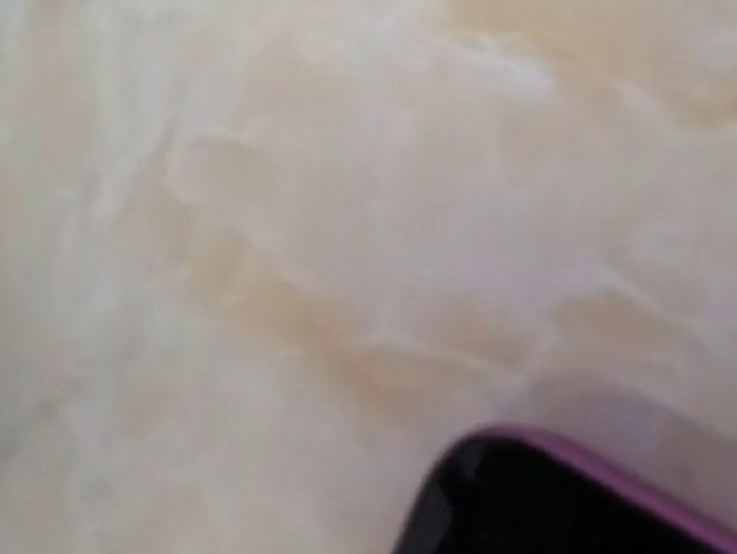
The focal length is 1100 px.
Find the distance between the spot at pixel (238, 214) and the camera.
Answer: It's 16.6 centimeters away.
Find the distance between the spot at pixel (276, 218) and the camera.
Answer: It's 16.1 centimeters away.
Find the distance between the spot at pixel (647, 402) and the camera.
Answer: It's 11.9 centimeters away.
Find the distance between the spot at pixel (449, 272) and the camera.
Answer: It's 14.0 centimeters away.
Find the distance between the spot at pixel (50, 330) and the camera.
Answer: It's 19.1 centimeters away.
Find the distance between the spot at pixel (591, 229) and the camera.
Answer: It's 12.8 centimeters away.
